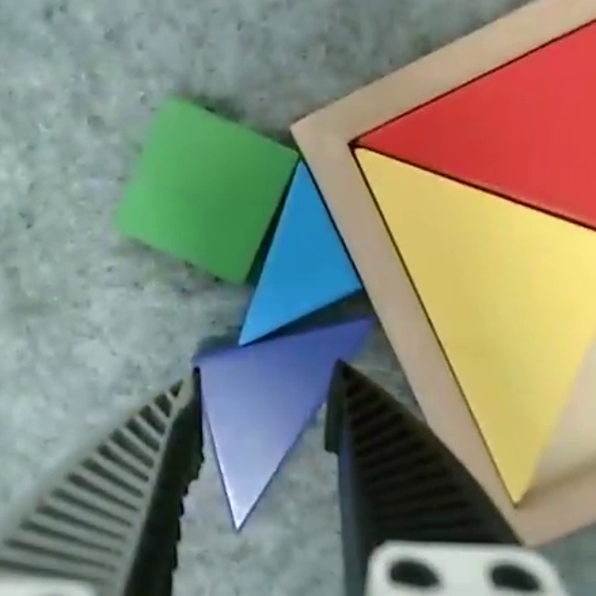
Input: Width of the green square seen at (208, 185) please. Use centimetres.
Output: 3.5cm.
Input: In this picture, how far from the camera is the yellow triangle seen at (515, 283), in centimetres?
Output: 15.0cm.
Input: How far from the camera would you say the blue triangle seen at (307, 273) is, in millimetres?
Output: 151mm.
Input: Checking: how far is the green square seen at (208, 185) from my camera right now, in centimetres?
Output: 14.9cm.
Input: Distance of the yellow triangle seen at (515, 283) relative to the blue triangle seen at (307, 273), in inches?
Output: 2.0in.
